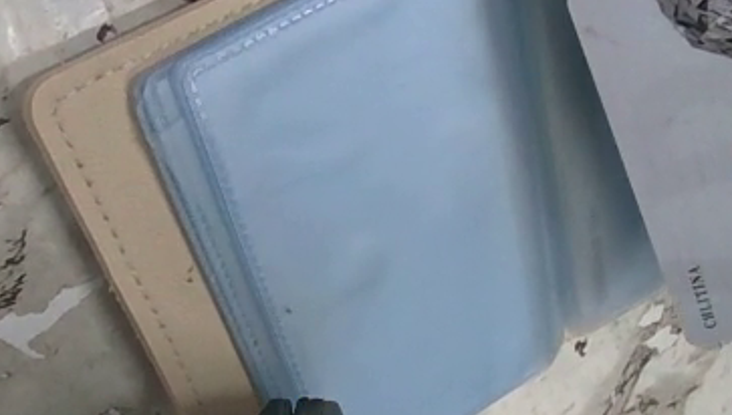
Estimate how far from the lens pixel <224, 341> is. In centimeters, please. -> 14.3 cm.
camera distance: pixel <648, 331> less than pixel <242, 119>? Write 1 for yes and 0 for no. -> 0
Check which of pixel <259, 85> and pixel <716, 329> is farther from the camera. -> Pixel <716, 329>.
